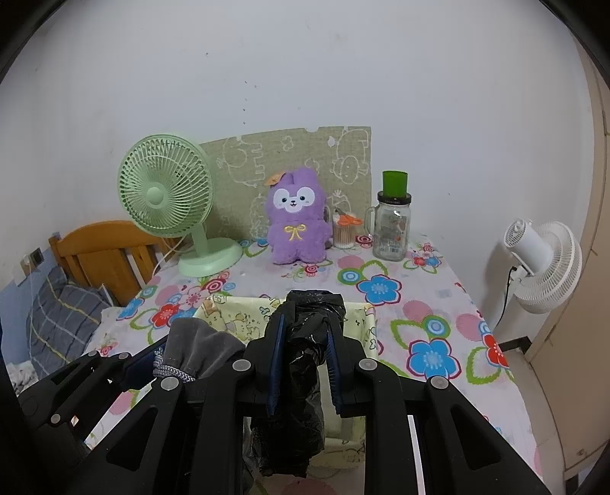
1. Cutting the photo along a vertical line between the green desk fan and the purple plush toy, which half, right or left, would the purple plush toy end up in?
right
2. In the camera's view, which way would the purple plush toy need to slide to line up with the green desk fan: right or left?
left
